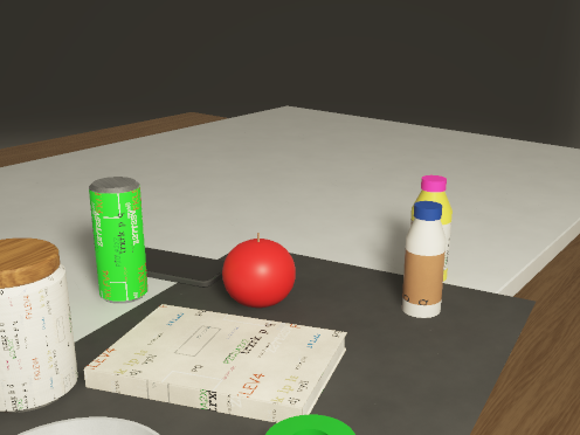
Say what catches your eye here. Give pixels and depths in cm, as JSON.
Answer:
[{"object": "phone", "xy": [183, 268], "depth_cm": 89.7}]

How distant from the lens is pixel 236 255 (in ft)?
2.57

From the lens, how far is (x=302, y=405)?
1.939 feet

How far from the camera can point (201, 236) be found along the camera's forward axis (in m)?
1.03

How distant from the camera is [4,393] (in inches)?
23.95

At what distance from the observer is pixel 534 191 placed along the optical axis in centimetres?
125.0

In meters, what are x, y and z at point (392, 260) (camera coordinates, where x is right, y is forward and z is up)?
(0.135, 0.943, -0.056)

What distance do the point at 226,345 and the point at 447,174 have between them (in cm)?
77.9

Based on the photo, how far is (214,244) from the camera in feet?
3.27

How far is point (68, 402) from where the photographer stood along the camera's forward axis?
2.082ft

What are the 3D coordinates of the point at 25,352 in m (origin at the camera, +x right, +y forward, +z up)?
(-0.213, 0.601, -0.110)

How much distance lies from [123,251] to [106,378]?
7.34 inches

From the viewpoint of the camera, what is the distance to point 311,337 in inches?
27.65
